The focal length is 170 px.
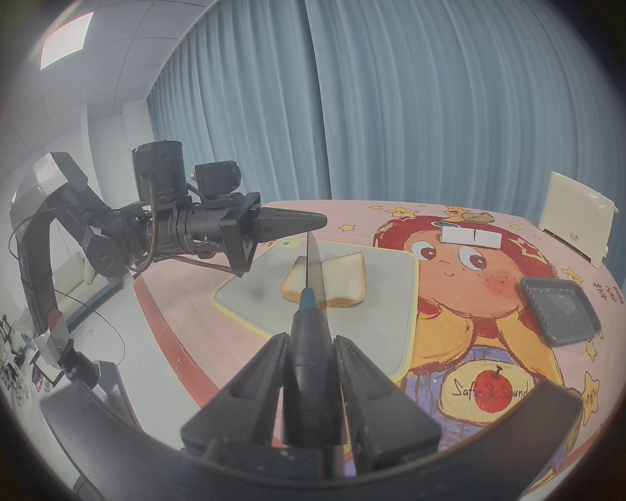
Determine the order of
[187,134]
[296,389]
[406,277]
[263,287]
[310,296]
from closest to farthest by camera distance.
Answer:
[296,389] → [310,296] → [406,277] → [263,287] → [187,134]

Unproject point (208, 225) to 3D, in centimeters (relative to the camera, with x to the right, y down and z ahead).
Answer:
(-10.0, -2.3, 14.5)

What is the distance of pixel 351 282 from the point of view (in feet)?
0.62

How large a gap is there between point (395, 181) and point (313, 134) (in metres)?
0.56

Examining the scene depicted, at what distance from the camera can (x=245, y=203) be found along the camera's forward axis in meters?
0.16

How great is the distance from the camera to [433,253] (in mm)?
238

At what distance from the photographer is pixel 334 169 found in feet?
3.15

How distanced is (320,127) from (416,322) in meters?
1.11

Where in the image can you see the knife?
(311, 267)

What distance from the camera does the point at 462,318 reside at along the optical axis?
0.439 ft

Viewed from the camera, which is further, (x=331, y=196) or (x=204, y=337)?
(x=331, y=196)

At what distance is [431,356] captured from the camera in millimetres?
113

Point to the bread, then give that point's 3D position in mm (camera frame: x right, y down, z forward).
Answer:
(333, 278), at (24, 34, 201)

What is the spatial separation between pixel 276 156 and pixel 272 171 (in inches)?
4.88

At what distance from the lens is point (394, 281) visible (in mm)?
199

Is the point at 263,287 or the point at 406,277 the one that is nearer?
the point at 406,277

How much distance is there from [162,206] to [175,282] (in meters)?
0.21

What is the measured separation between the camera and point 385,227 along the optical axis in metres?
0.34

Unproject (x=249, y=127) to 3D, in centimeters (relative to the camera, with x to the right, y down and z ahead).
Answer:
(-50.9, -98.0, 112.4)
